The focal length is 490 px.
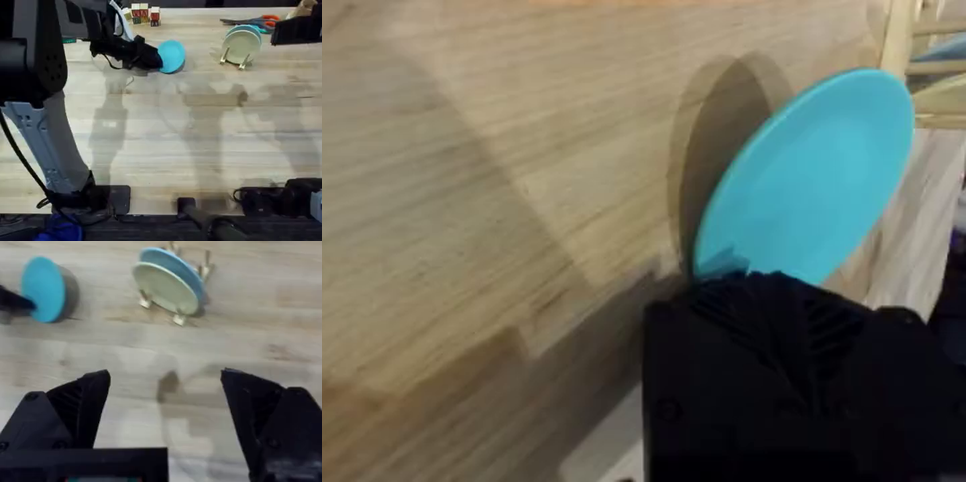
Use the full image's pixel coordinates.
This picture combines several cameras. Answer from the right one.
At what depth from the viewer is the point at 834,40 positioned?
26.7 centimetres

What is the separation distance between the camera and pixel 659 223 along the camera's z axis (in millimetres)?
168

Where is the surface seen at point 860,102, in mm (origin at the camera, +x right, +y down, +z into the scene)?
(78, -50, 179)

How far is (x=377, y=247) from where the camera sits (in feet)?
0.310

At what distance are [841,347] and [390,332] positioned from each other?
124mm

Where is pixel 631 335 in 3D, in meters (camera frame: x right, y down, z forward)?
(-0.004, 0.033, 0.168)

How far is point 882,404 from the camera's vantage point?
0.427 ft

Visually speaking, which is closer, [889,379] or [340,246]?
[340,246]

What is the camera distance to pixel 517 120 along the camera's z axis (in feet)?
0.376

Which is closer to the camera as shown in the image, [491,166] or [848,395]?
[491,166]

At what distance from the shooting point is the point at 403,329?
0.333 ft

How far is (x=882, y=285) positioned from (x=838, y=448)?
436 millimetres

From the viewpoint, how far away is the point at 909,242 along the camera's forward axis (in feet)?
1.878

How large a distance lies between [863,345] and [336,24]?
0.152 meters

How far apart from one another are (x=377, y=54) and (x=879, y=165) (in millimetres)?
183

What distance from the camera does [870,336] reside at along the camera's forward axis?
0.153 meters

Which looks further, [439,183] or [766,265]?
[766,265]
